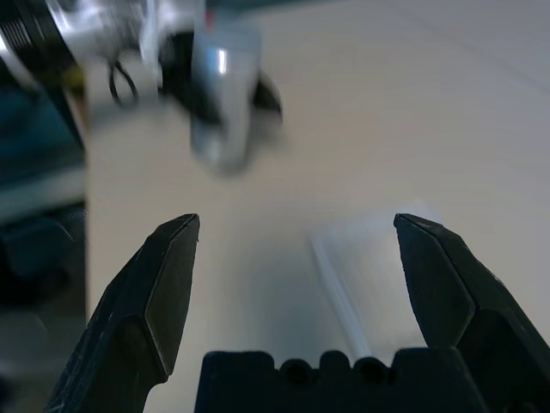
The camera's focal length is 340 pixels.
distance from camera to point (x=89, y=369) (m):
0.063
depth reading for the box at (x=369, y=284) (m):
0.273
camera range to point (x=71, y=64) (m):
0.304
measured depth of point (x=265, y=329) (m):
0.253
point (x=530, y=223) depth value (m):
0.302
direct distance the box at (x=369, y=284)–point (x=265, y=329) (m):
0.090
point (x=247, y=226) z-depth (m):
0.320
point (x=89, y=369) ↔ point (x=71, y=64) distance (m):
0.323
